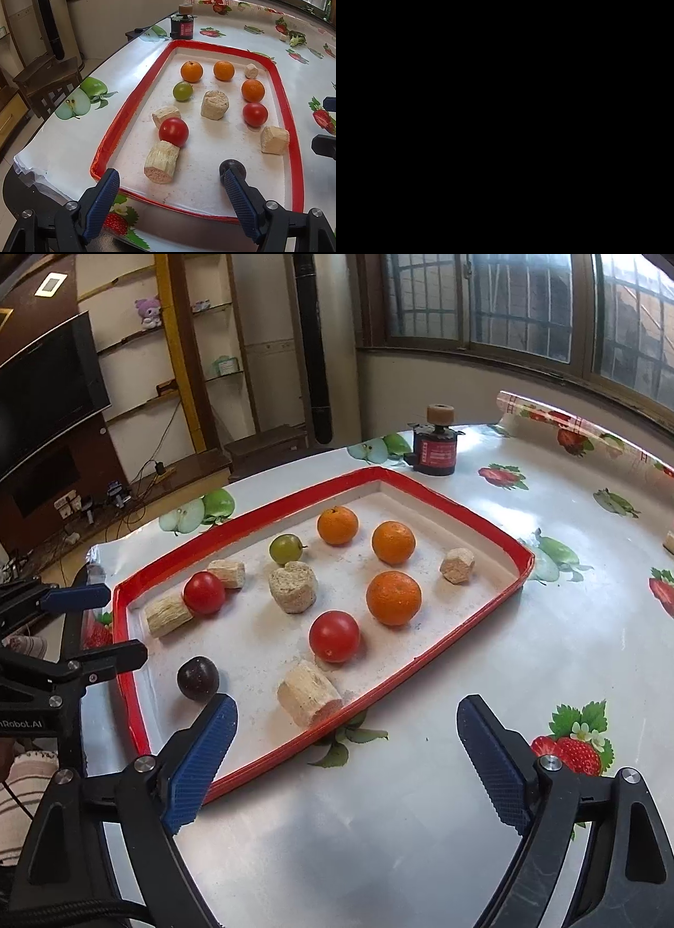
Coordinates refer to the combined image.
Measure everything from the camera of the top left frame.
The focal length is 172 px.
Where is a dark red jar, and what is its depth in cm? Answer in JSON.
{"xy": [182, 25], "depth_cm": 36.2}
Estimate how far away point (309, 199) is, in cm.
13.8
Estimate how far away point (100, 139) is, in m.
0.198
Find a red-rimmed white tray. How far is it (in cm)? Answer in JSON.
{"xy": [293, 147], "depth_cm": 16.2}
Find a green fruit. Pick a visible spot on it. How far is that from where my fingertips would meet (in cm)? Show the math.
Where the fingertips would meet: pixel (171, 169), depth ≈ 13.1 cm
Green fruit: pixel (182, 91), depth ≈ 22.6 cm
Forward = object depth - fingertip depth = 22.6 - 13.1 = 9.5 cm
Right of the fingertips ≈ 1.6 cm
Down from the fingertips ≈ -8.0 cm
Straight-line distance = √(forward² + right² + down²) = √(9.5² + 1.6² + (-8.0)²) = 12.5 cm
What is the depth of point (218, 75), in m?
0.263
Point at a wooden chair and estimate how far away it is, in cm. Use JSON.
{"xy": [47, 79], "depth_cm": 86.9}
